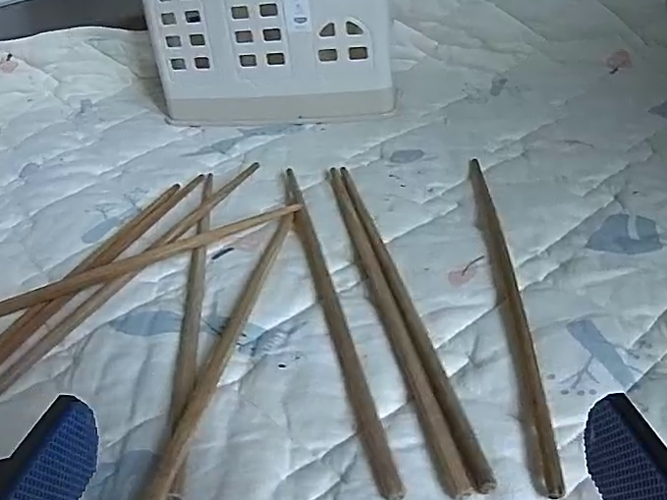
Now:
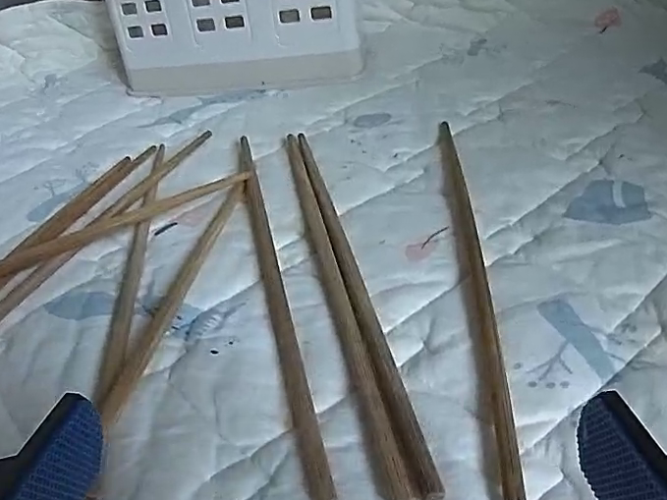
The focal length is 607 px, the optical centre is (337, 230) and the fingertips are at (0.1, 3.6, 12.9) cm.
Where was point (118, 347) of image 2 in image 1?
[188, 362]
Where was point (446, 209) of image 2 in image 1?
[481, 240]
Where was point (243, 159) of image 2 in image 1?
[290, 190]
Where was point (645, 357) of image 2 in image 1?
[660, 369]
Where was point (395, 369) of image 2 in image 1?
[447, 379]
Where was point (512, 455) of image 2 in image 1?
[552, 450]
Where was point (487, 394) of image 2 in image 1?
[527, 400]
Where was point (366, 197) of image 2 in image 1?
[408, 228]
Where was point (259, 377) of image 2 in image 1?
[325, 388]
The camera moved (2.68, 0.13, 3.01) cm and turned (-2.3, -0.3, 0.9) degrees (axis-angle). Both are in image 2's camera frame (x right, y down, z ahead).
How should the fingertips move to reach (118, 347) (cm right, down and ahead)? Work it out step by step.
Same point in image 1: (188, 362)
Lens distortion: too large to triangulate
Estimated depth ≈ 24.1 cm
Right of the camera ≈ -9.2 cm
Down from the camera ≈ 4.9 cm
Offset = (right, down, depth) - fingertips = (-9.2, 4.9, 24.1) - (0.1, 3.6, 12.9) = (-9.3, 1.3, 11.2) cm
Between the fingers? no
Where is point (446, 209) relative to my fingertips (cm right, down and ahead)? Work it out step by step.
Same point in image 1: (481, 240)
Lens distortion: too large to triangulate
Estimated depth ≈ 29.0 cm
Right of the camera = (x - centre x) × depth / focal length = (446 - 337) × 29.0 / 607 = 5.2 cm
Down from the camera = (y - centre y) × depth / focal length = (209 - 230) × 29.0 / 607 = -1.0 cm
Offset = (right, down, depth) - fingertips = (5.2, -1.0, 29.0) - (0.1, 3.6, 12.9) = (5.1, -4.6, 16.1) cm
Between the fingers? no
